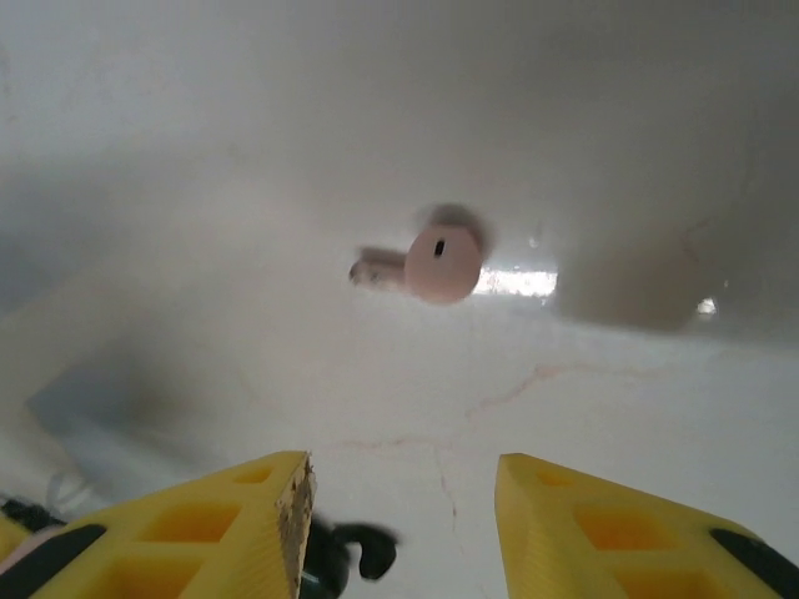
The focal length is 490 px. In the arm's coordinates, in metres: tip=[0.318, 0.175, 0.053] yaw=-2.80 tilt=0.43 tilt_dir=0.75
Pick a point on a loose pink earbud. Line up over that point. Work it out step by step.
Loose pink earbud: at (440, 263)
Spot straight below the gripper: (464, 350)
Error right in the image ≈ -0.005 m
Error up in the image ≈ 0.028 m
Image right, in the arm's axes = (cos(yaw), sin(yaw)) = (cos(-2.80), sin(-2.80)) = (-0.942, -0.335)
Image up, in the arm's axes = (-sin(yaw), cos(yaw)) = (0.335, -0.942)
Move = error right · image right + error up · image up = -0.005 · (-0.942, -0.335) + 0.028 · (0.335, -0.942) = (0.014, -0.025) m
Goal = tip + move = (0.318, 0.175) + (0.014, -0.025) = (0.332, 0.150) m
Distance to move = √(0.014² + (-0.025)²) = 0.029 m
Already lined up (within 0.02 m)? 0.029 ≥ 0.02, so no
